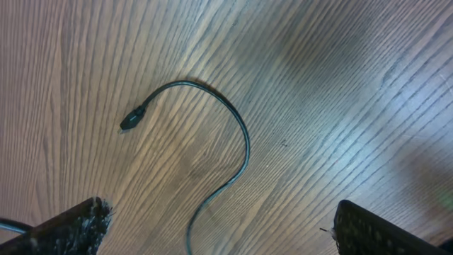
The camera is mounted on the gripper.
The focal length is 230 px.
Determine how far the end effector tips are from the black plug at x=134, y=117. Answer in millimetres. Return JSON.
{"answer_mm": 206}
